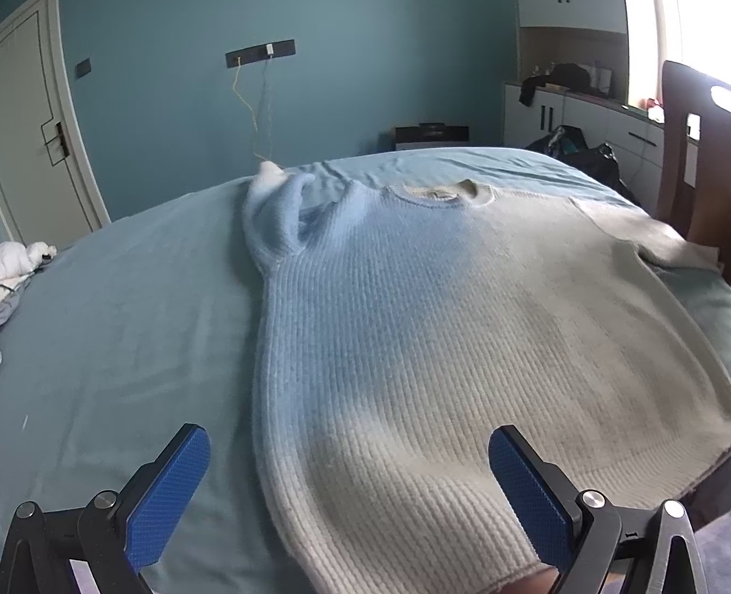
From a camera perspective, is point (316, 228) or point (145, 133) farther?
point (145, 133)

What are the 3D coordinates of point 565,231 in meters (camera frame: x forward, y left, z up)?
(0.503, -0.348, 0.122)

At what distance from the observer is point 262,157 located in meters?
1.461

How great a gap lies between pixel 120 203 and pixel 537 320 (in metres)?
1.813

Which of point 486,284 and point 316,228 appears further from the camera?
point 316,228

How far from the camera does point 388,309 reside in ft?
1.176

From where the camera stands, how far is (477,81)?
4.861 feet

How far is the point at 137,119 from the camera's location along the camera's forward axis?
3.710ft

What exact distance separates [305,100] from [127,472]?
157.8cm

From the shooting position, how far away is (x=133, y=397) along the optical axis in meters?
0.282

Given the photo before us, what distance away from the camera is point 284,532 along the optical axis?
0.174m

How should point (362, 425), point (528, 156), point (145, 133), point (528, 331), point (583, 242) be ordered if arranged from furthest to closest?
point (145, 133), point (528, 156), point (583, 242), point (528, 331), point (362, 425)

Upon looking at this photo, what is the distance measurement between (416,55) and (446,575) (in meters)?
1.836

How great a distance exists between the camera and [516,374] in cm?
27.9

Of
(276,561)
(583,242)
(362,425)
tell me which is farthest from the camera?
(583,242)

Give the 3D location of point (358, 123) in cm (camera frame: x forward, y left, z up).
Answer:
(149.5, 2.6, 86.0)

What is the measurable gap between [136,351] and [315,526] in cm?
30.8

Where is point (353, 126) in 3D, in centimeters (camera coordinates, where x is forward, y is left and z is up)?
(149.5, 5.2, 84.2)

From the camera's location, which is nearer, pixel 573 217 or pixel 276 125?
pixel 573 217

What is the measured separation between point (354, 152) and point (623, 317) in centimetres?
150.1

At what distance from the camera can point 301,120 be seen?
141.1cm

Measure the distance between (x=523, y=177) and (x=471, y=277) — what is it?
0.499 m

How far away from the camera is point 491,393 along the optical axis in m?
0.265
